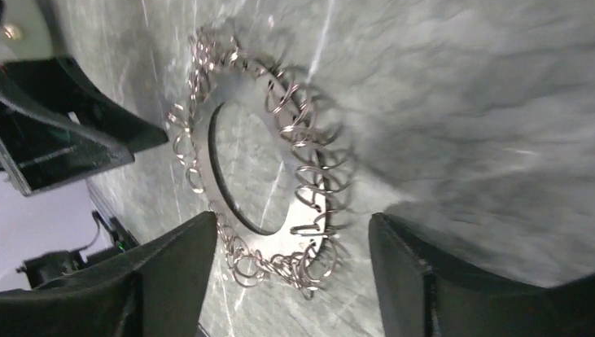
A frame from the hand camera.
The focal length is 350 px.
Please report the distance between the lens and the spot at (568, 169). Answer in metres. 0.092
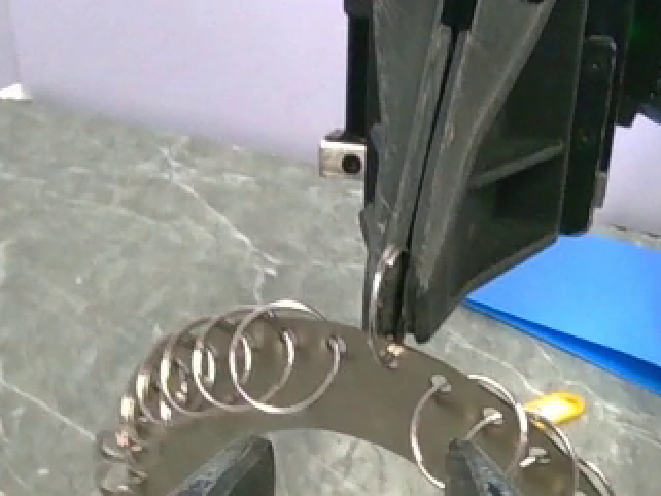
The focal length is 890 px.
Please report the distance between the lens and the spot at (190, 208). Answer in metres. 0.739
